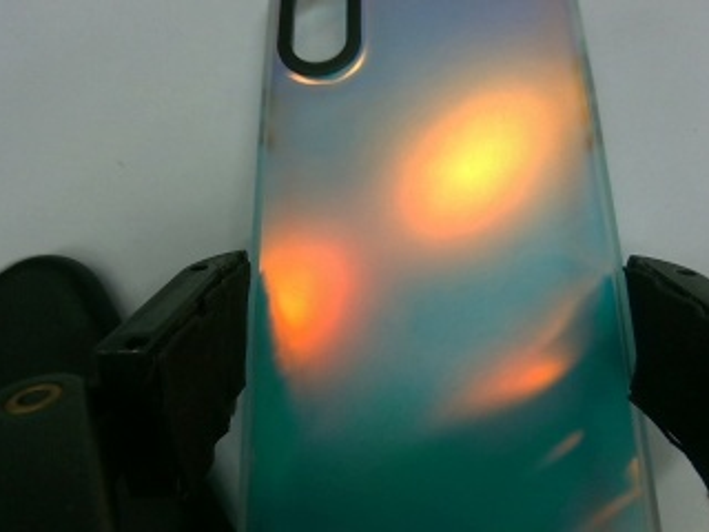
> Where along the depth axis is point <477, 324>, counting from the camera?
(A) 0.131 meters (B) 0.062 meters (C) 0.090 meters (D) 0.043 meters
C
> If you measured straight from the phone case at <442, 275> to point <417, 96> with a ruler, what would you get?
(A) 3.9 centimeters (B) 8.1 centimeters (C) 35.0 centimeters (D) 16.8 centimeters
A
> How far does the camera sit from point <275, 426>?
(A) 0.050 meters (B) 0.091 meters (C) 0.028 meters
B
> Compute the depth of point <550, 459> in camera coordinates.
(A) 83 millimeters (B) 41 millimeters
A
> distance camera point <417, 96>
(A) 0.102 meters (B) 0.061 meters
A
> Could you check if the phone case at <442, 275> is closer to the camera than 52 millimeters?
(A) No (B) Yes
A
